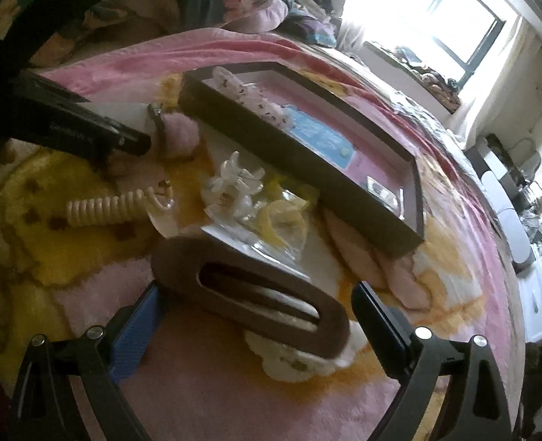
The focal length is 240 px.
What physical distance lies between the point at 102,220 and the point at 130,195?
0.080ft

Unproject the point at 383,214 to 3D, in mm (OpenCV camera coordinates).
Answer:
(100, -5, 193)

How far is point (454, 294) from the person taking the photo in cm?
23.1

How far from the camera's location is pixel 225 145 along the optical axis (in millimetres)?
213

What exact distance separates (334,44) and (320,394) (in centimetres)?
177.6

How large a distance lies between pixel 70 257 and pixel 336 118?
0.401 meters

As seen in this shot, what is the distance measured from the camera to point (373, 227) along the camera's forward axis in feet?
0.672

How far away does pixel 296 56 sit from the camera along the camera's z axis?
532mm

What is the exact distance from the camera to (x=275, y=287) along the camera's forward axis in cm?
10.6

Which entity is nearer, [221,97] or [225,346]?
[225,346]

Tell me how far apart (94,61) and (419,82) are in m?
2.922

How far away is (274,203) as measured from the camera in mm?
169

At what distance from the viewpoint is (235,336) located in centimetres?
11.4

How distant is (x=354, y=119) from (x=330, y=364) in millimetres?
369

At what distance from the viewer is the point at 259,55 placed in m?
0.458

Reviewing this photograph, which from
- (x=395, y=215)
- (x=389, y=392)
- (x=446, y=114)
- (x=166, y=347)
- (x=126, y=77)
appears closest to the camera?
(x=166, y=347)

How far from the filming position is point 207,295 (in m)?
0.098

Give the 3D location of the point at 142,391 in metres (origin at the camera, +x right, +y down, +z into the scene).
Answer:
(-0.061, 0.083, 0.078)

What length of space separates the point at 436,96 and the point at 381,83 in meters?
1.605

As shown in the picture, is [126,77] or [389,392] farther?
[126,77]

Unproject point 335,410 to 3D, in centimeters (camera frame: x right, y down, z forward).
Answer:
(4.2, 11.8, 10.6)

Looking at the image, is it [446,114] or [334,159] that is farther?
[446,114]

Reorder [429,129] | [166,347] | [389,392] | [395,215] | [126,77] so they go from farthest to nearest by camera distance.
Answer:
[429,129] → [126,77] → [395,215] → [389,392] → [166,347]
